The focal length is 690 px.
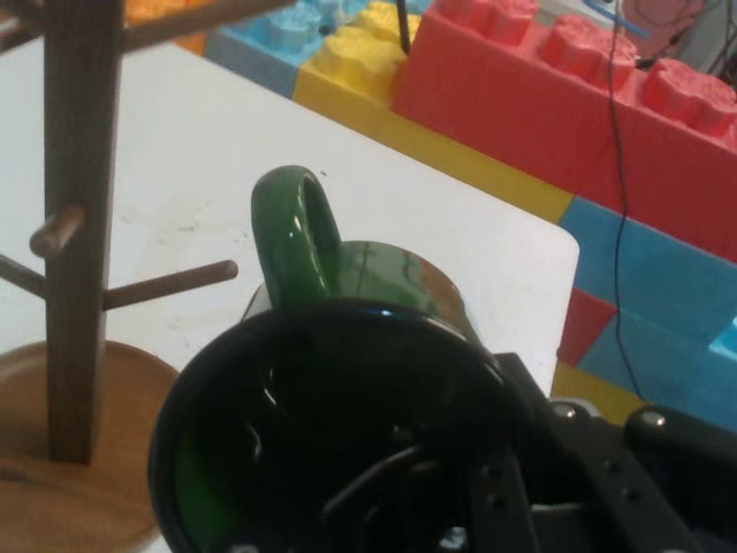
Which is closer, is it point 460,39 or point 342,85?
point 460,39

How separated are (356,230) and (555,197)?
472mm

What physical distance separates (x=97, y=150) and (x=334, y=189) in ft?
1.391

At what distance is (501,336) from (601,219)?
491 mm

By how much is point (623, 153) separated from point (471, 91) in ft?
0.725

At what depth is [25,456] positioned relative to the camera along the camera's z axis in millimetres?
388

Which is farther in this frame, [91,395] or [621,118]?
[621,118]

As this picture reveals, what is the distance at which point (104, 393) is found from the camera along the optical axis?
43.5 centimetres

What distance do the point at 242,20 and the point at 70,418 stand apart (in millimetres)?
232

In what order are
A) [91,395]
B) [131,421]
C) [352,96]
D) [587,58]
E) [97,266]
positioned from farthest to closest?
[352,96] → [587,58] → [131,421] → [91,395] → [97,266]

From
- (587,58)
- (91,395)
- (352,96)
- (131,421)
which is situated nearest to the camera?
(91,395)

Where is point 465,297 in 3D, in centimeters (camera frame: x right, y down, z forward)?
(8.6, 2.0, 61.8)

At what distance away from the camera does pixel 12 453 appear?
1.268 ft

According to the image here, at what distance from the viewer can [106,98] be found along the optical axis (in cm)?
24.3

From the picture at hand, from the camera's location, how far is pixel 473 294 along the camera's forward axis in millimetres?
624

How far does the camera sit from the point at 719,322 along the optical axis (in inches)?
41.77

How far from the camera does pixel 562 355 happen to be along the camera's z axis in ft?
3.872

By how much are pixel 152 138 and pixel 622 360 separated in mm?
842

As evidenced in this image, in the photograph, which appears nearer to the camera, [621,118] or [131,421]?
[131,421]

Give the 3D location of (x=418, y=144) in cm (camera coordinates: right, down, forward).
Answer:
(7.2, -19.3, 102.0)

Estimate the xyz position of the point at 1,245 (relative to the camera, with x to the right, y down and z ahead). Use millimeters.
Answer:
(-265, -22, 507)

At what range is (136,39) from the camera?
23.6 centimetres

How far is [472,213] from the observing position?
713 mm
